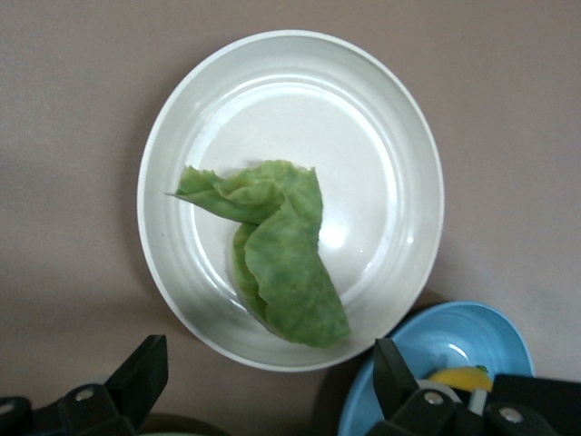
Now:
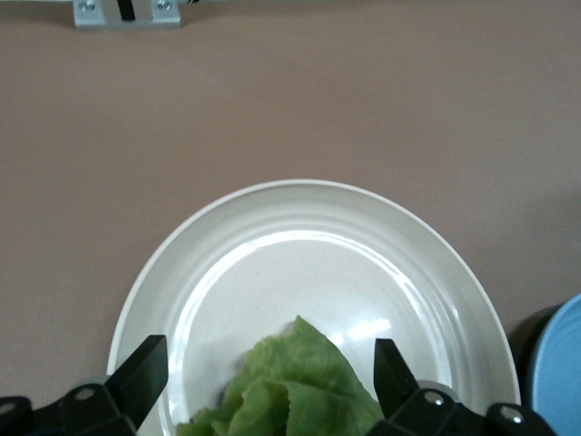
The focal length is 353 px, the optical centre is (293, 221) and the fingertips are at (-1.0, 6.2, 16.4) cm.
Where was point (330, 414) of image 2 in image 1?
[295, 238]
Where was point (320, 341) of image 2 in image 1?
[316, 194]
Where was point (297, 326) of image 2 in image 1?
[310, 173]
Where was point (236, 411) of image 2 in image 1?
[242, 187]
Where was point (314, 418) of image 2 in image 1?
[284, 231]
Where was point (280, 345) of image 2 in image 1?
[293, 174]
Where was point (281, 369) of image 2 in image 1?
[282, 188]
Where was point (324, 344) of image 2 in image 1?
[318, 198]
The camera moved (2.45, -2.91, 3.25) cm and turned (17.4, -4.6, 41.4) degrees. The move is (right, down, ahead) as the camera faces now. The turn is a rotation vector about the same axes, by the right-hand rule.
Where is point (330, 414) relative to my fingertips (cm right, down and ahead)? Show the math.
Same point in image 1: (295, 238)
Lens distortion: small
Corrected for the turn = (295, 238) rotated by (-17.4, 4.6, -41.4) degrees = (372, 325)
Shift in y = 325 - 414 = -89 px
Pixels from centre = 325 - 221 = 104 px
Depth = (focal length * move down - pixels from centre * move ahead) / shift = (353 * (-2.91) - 104 * 3.25) / (-89) = (-1027.23 - 338) / (-89) = -1365.23 / (-89) = 15.3 cm
Right of the camera = (x - centre x) * depth / focal length = (330 - 293) * 15.3 / 353 = 1.6 cm
Down from the camera = (y - centre y) * depth / focal length = (414 - 221) * 15.3 / 353 = 8.4 cm
Offset = (right, down, depth) - fingertips = (1.6, 8.4, 15.3) - (-1.0, 6.2, 16.4) = (2.6, 2.2, -1.1) cm
Between the fingers? no
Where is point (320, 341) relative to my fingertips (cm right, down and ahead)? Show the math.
Same point in image 1: (316, 194)
Lens distortion: small
Corrected for the turn = (316, 194) rotated by (-17.4, 4.6, -41.4) degrees = (357, 275)
Shift in y = 275 - 341 = -66 px
Pixels from centre = 275 - 221 = 54 px
Depth = (focal length * move down - pixels from centre * move ahead) / shift = (353 * (-2.91) - 54 * 3.25) / (-66) = (-1027.23 - 175.5) / (-66) = -1202.73 / (-66) = 18.2 cm
Right of the camera = (x - centre x) * depth / focal length = (320 - 293) * 18.2 / 353 = 1.4 cm
Down from the camera = (y - centre y) * depth / focal length = (341 - 221) * 18.2 / 353 = 6.2 cm
Offset = (right, down, depth) - fingertips = (1.4, 6.2, 18.2) - (-1.0, 6.2, 16.4) = (2.4, 0.0, 1.8) cm
Between the fingers? no
